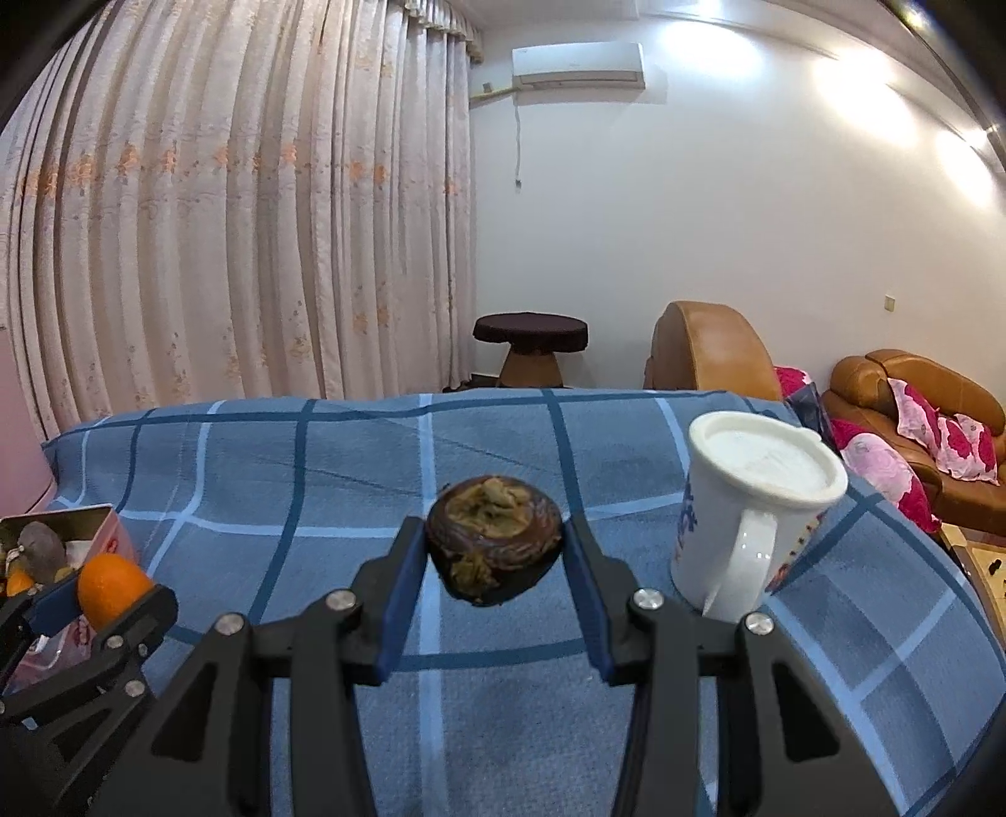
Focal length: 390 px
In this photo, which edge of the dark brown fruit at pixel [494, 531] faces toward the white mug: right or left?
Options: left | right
right
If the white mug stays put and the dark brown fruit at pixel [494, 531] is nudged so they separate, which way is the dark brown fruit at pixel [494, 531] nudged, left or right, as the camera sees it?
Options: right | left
left
